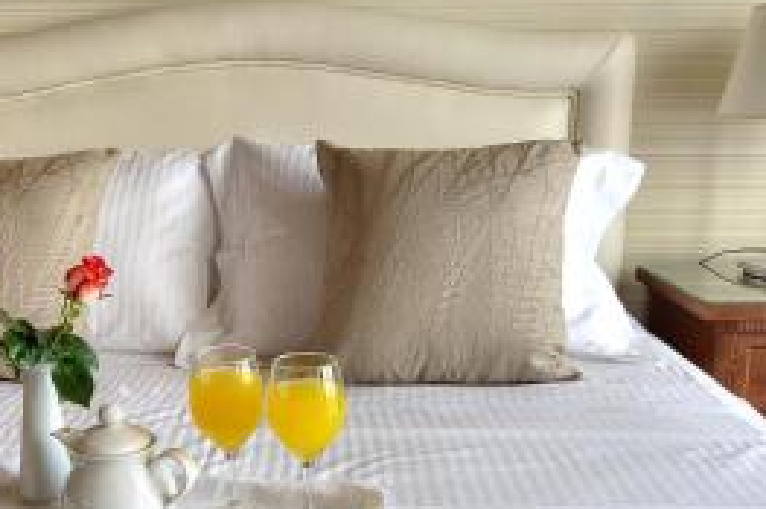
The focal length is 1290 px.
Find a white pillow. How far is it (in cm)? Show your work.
Pixel: (298, 248)
Edge pixels: (222, 248), (595, 254)
Span in the image = √((595 − 222)² + (254 − 248)²) = 373 px
Physical span ≈ 61.4 cm
Distance = focal length × physical span / span in the image = 1290 × 61.4 / 373 = 212.3 cm
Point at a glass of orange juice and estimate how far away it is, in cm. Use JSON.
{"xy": [307, 434], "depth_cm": 141.9}
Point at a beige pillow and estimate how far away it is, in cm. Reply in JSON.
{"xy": [16, 237], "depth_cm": 199.3}
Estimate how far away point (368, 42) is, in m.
2.399
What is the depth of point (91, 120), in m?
2.469
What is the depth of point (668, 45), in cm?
246.7
